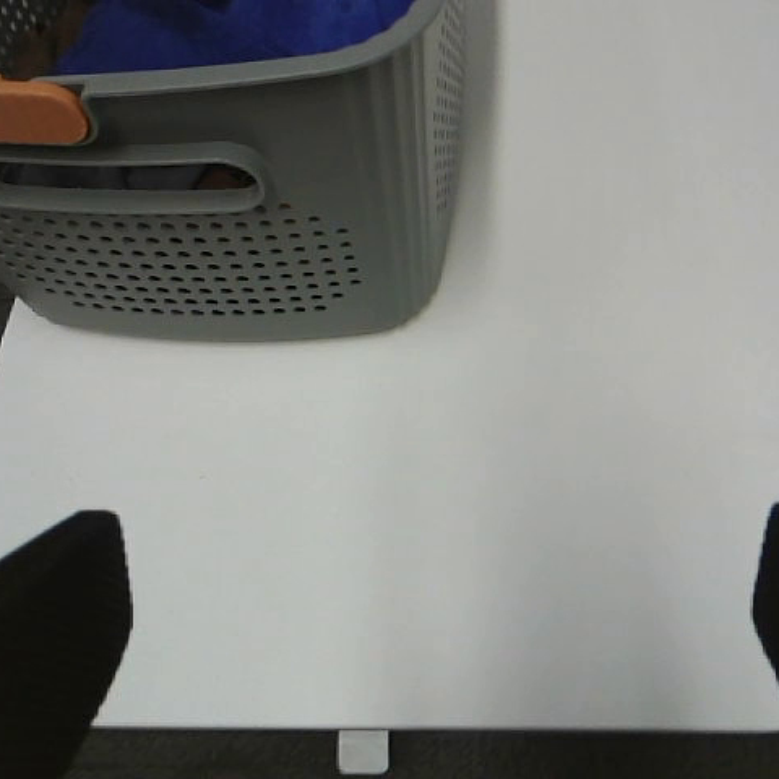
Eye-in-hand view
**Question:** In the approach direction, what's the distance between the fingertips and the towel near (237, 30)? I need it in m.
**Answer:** 0.389 m

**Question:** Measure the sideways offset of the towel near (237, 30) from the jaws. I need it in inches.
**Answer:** left 4.3 in

